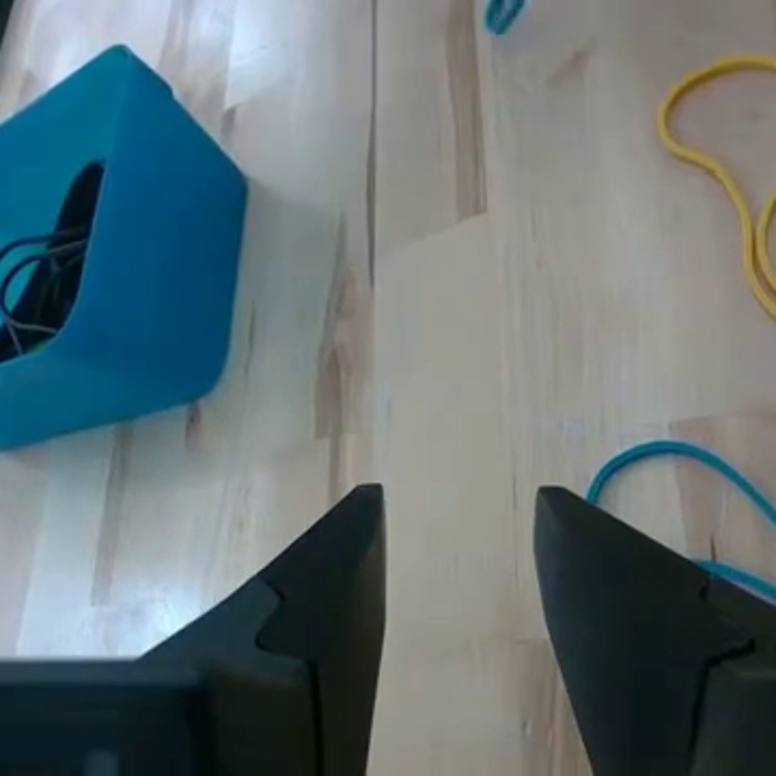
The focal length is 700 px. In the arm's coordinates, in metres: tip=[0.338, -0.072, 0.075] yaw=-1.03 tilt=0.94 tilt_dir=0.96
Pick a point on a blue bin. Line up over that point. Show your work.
Blue bin: at (130, 358)
Spot straight below the gripper: (592, 598)
Gap right in the picture ≈ -0.133 m
Gap up in the picture ≈ 0.083 m
Picture right, in the arm's axes = (cos(yaw), sin(yaw)) = (cos(-1.03), sin(-1.03)) = (0.515, -0.857)
Picture up, in the arm's axes = (-sin(yaw), cos(yaw)) = (0.857, 0.515)
Move = gap right × picture right + gap up × picture up = -0.133 × (0.515, -0.857) + 0.083 × (0.857, 0.515) = (0.003, 0.157) m
Target = tip + move = (0.338, -0.072) + (0.003, 0.157) = (0.341, 0.085) m
Length of the move = √(0.003² + 0.157²) = 0.157 m
Lined up to begin with (within 0.02 m)? 0.157 ≥ 0.02, so no
